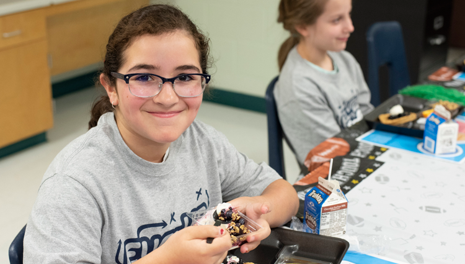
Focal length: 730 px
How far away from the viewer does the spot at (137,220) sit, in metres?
Maybe 1.07 metres.
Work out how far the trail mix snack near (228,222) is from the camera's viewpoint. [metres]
1.03 metres or so.
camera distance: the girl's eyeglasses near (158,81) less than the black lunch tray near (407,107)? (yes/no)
yes
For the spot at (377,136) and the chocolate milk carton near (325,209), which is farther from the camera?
I'd go with the spot at (377,136).
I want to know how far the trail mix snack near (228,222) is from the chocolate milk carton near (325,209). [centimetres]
~15 centimetres
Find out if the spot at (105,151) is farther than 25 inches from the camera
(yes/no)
yes
